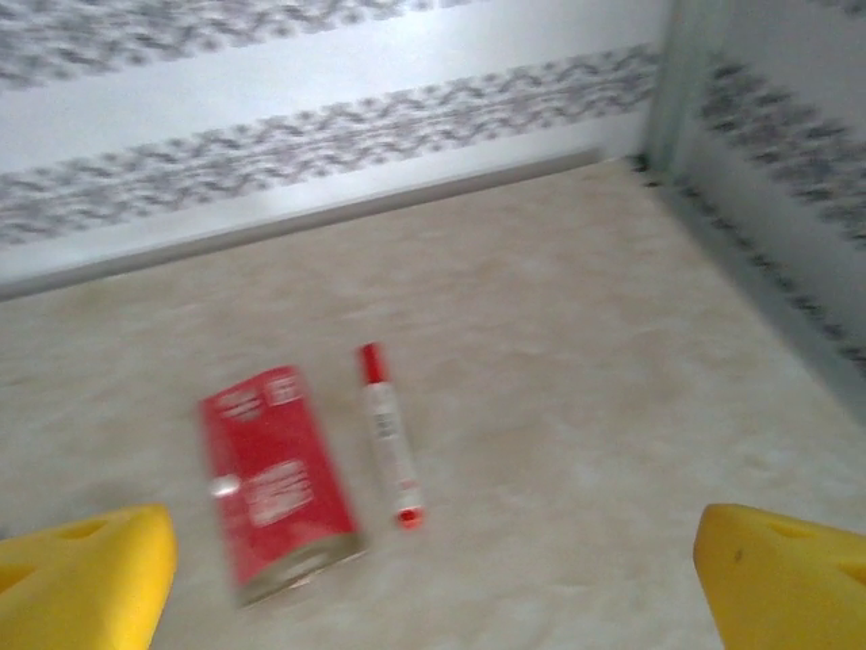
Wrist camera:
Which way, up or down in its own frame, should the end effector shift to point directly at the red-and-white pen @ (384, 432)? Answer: Down
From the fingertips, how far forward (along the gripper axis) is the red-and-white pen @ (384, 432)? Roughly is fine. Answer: 23 cm
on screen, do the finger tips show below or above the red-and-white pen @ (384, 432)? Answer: Below
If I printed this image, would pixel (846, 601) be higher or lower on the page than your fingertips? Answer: Lower
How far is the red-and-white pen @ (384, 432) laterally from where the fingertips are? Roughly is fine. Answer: Left by 3 cm
